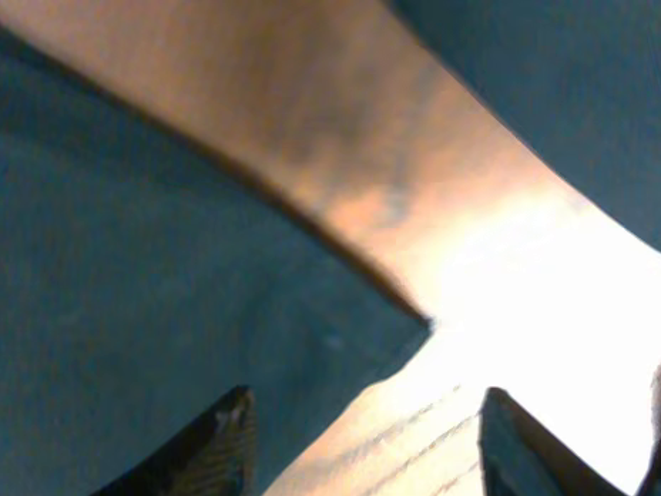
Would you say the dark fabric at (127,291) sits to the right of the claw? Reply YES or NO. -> NO
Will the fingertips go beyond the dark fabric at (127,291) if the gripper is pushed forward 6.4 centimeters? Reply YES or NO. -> NO
